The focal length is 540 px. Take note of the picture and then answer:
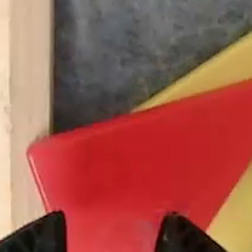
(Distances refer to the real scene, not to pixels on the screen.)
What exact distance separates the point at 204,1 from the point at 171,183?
48 millimetres

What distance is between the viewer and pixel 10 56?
14.1 centimetres

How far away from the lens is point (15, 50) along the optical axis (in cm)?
14.0

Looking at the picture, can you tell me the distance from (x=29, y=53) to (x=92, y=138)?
0.093 feet

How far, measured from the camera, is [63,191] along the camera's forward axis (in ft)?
0.449

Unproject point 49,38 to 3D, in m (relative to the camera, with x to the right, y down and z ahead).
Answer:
(-0.020, -0.022, 0.139)

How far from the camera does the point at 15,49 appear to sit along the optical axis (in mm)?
140

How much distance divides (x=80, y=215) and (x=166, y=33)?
5.2 cm

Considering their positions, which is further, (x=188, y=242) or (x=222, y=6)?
(x=222, y=6)

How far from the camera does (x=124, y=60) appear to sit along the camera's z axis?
0.145 meters

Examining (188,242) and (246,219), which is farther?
(246,219)

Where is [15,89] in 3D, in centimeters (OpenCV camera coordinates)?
(-2.9, -1.0, 14.2)

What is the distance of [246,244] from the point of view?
0.496 ft

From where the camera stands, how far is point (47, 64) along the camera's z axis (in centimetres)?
14.0

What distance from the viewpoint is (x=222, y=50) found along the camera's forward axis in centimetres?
14.5

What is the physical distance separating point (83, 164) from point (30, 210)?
0.023 meters
